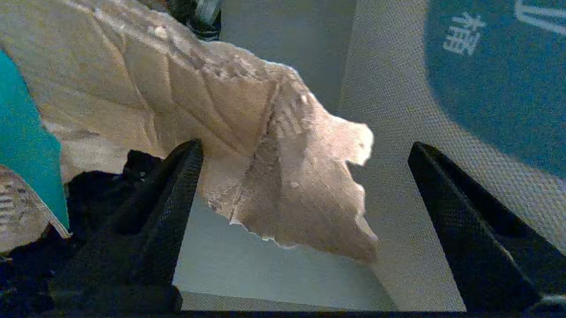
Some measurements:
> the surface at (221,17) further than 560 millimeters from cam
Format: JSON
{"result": false}
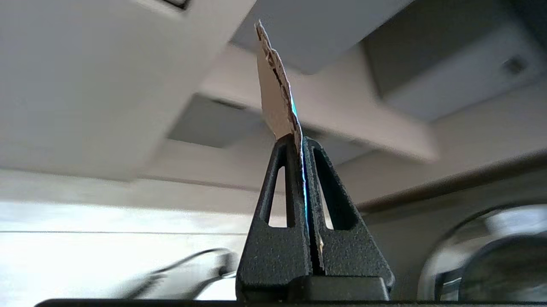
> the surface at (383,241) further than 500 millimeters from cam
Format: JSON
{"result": true}
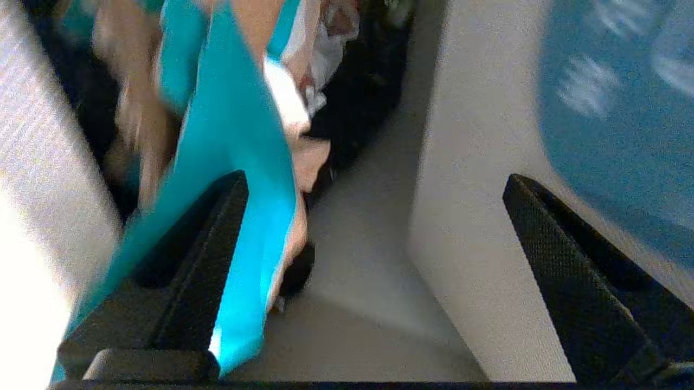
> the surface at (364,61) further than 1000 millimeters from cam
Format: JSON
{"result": false}
